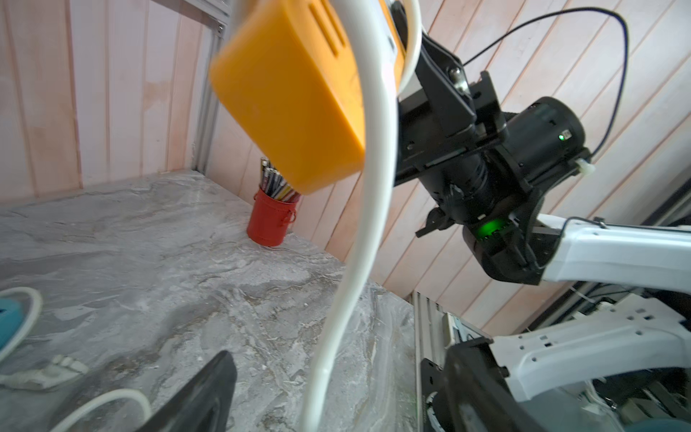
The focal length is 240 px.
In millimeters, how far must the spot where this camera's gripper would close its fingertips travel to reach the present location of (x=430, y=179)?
168

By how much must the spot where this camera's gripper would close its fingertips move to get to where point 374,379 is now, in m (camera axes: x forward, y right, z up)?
(0.311, 0.060, -0.199)

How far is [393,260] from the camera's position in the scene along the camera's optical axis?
685 mm

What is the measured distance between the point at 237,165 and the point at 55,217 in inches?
15.21

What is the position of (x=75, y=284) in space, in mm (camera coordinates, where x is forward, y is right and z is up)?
(324, -354, -80)

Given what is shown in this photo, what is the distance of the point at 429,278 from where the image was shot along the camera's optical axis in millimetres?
673

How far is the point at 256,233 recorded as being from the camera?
21.49 inches

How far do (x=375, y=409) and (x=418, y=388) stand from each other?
4.29 inches

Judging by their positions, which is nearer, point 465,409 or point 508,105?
point 465,409

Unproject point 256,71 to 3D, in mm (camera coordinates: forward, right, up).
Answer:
(61, -21, 35)

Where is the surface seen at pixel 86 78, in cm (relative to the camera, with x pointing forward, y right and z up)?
(41.4, -43.2, 22.9)

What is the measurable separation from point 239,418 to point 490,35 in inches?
28.88

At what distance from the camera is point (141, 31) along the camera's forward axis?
17.95 inches

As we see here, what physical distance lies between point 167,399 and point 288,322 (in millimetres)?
184

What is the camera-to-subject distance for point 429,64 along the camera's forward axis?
0.501 feet

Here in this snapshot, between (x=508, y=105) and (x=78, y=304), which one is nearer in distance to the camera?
(x=78, y=304)

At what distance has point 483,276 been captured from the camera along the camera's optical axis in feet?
2.073

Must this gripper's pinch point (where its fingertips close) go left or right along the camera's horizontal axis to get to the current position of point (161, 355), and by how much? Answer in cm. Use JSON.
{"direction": "left", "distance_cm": 22.3}

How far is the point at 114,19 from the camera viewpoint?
41.4 cm

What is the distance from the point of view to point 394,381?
42.1 centimetres

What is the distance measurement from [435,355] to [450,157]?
468 millimetres

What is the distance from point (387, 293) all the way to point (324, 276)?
6.78 inches

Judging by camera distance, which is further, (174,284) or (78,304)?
(174,284)

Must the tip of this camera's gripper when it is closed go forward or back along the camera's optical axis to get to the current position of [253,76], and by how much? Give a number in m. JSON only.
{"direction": "back", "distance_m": 0.034}

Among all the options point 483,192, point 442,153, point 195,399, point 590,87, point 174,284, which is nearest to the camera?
point 195,399

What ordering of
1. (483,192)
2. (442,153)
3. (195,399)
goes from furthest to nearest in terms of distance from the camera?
1. (483,192)
2. (442,153)
3. (195,399)

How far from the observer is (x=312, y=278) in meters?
0.540
